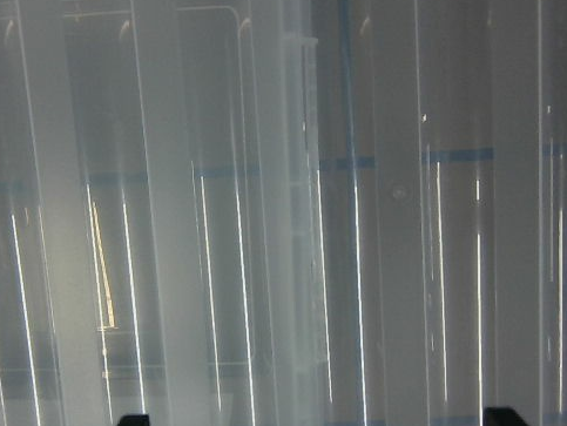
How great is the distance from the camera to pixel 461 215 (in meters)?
0.472

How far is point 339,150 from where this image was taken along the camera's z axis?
467mm

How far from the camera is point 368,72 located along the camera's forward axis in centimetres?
45.9

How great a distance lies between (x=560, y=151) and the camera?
0.465 meters

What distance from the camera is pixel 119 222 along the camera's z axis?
467 mm

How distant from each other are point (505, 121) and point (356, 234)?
15.6 cm

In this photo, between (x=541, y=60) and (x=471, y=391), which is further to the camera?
(x=471, y=391)

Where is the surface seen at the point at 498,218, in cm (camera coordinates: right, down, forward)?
(18.4, 0.5, 47.2)

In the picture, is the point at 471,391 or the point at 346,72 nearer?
the point at 346,72

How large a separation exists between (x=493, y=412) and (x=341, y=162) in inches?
13.44

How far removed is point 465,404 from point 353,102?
28.6cm

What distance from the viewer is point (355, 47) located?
1.501ft

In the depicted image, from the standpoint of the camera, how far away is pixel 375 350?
0.486 m

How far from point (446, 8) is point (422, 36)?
0.030m

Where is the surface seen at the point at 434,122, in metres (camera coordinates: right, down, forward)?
(0.127, -0.076, 0.464)

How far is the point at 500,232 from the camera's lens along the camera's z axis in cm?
47.3

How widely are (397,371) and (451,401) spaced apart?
0.186ft

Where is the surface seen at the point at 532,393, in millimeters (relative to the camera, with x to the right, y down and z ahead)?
(223, 162, 489)

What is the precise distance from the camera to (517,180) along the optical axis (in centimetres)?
46.8

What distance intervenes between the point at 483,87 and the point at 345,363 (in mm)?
265

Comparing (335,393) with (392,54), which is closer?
(392,54)
